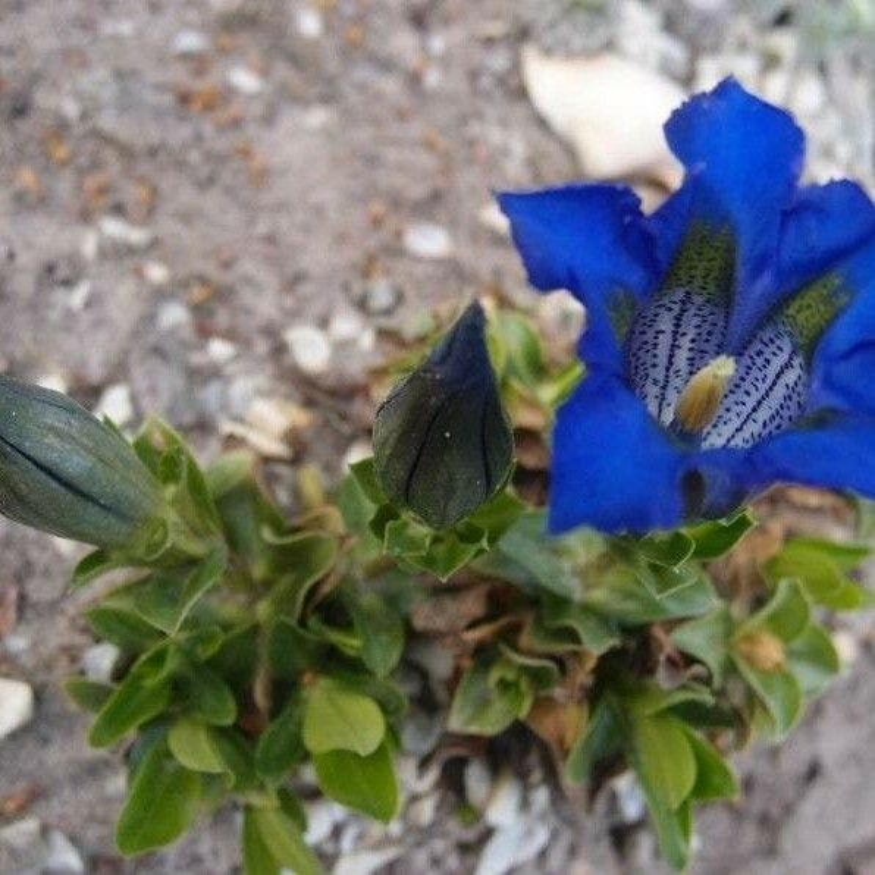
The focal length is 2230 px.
is the blue petal at pixel (733, 185) thinner than 30 millimetres across
(Y/N)
Y
Find the true width of the stamen at pixel (703, 394). Roughly is fine.
about 5 millimetres
